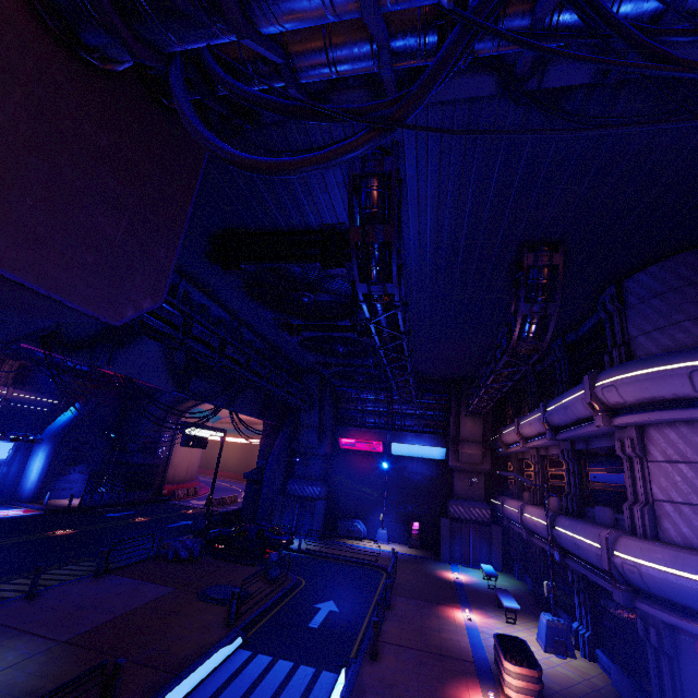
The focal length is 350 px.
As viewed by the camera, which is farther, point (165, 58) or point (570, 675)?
point (570, 675)

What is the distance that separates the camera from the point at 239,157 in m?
4.03

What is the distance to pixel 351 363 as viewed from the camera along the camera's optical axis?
73.3 feet

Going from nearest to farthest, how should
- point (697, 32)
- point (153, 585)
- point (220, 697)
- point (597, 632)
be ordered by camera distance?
1. point (697, 32)
2. point (220, 697)
3. point (597, 632)
4. point (153, 585)

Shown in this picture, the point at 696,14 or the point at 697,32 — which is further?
the point at 696,14

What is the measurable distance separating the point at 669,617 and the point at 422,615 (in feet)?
30.8

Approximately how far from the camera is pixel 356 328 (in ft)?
53.7

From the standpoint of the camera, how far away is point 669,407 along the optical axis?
9008mm

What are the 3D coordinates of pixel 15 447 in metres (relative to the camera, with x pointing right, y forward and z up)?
(-27.21, 28.50, -8.06)

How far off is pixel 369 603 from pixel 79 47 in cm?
1978

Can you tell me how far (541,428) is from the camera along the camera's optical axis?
654 inches

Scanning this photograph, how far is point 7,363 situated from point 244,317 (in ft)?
99.0

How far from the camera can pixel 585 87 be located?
6.37 metres

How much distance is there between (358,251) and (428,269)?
342cm

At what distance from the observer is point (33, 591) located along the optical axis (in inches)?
489

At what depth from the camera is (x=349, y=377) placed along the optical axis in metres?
26.8

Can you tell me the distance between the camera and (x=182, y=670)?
30.9ft

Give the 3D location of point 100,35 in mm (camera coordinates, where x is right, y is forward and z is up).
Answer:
(-3169, 4457, 4004)

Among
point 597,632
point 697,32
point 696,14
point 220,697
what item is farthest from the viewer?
point 597,632

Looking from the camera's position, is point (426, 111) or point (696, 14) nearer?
point (696, 14)

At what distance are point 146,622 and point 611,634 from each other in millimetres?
15651

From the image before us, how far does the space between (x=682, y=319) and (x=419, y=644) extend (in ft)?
43.7

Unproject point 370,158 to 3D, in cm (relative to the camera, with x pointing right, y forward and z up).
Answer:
(48, 780, 425)
